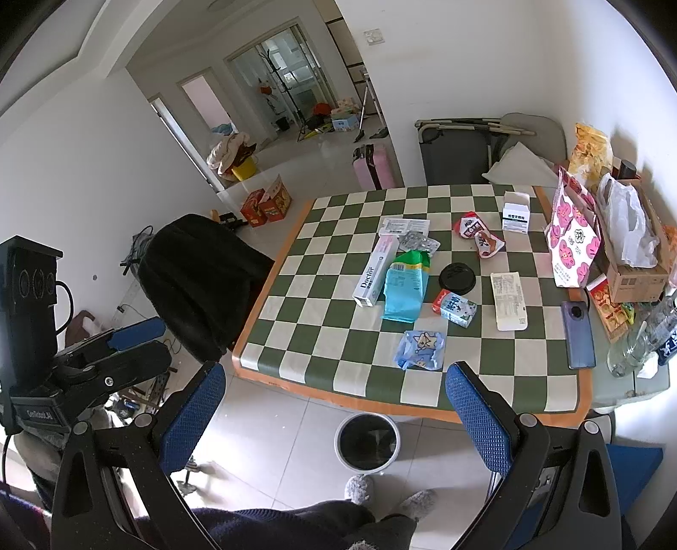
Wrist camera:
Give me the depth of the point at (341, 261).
0.763 metres

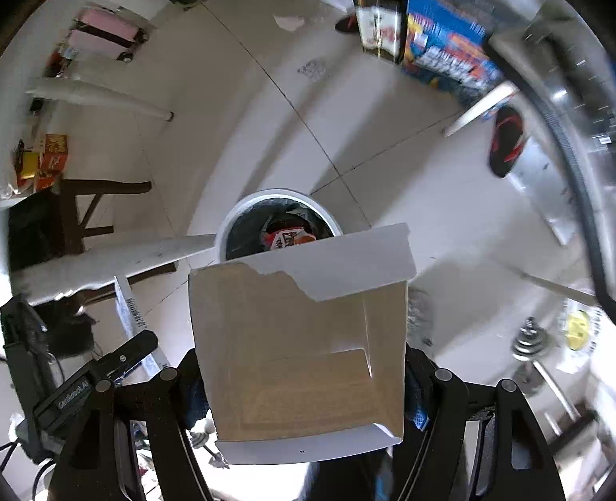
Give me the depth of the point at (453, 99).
0.508 metres

